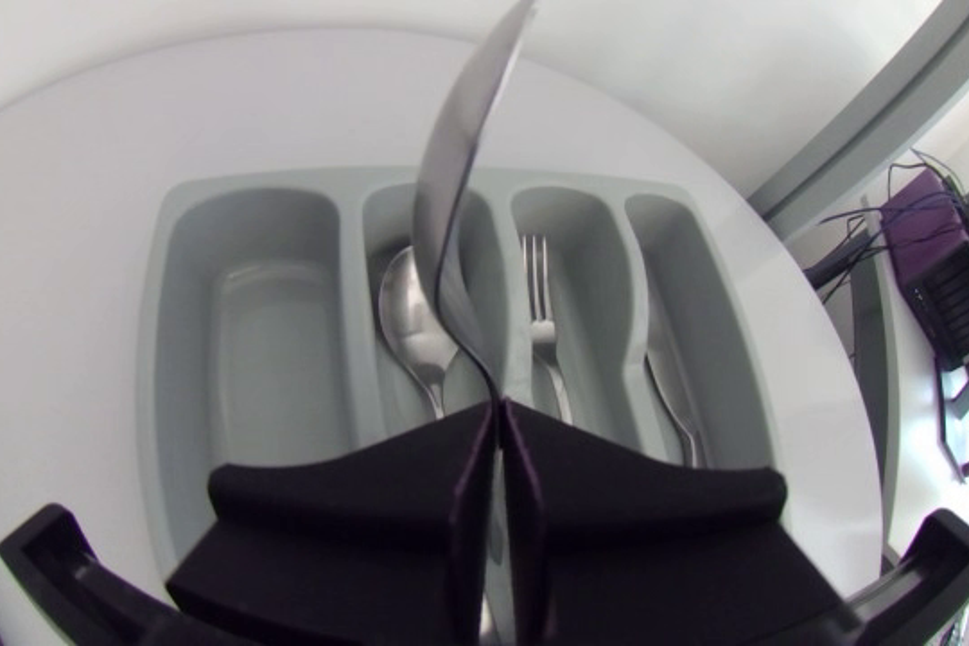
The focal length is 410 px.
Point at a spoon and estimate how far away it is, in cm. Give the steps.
Location: (422, 347)
Edge pixels: (387, 269), (442, 389)
Span in the image = √((442 − 387)² + (389 − 269)²) = 132 px
Actual span ≈ 6.2 cm
Depth = focal length × actual span / span in the image = 410 × 6.2 / 132 = 19.3 cm
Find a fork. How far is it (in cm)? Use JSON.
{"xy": [533, 243], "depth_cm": 21.7}
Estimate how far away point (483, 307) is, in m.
0.185
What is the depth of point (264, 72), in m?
0.247
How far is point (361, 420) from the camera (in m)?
0.123
